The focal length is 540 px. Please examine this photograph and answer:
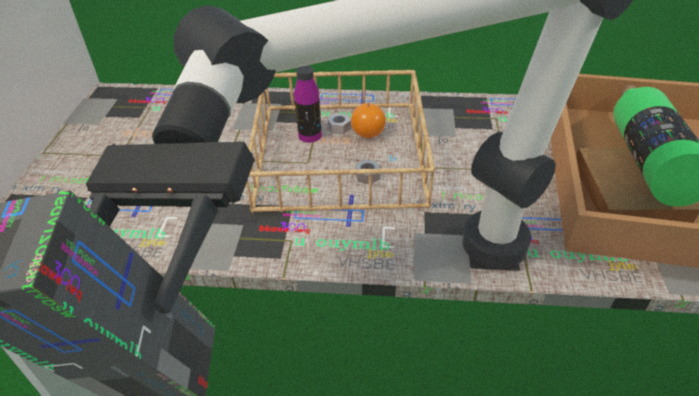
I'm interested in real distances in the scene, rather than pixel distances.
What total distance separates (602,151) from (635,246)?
212 mm

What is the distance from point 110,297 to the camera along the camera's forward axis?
342mm

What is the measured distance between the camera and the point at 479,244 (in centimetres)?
77.0

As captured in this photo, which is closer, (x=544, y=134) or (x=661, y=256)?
(x=544, y=134)

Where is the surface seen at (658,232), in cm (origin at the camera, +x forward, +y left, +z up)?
(74.7, -42.7, -4.7)

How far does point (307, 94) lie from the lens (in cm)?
94.5

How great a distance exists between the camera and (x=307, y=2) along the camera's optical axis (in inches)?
134.98

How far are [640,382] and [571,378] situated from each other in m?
0.185

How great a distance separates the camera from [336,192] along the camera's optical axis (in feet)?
2.983

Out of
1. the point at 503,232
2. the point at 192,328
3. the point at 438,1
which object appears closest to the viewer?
the point at 192,328

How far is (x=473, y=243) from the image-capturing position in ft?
2.543

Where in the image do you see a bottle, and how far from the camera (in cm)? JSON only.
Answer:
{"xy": [659, 144], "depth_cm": 78.5}

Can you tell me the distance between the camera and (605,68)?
2750 millimetres

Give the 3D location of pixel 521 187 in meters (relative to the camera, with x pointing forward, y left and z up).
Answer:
(0.668, -0.213, 0.013)

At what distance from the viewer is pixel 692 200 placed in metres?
0.779

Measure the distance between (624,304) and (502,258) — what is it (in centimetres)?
17.9

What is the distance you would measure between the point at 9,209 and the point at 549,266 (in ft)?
2.232
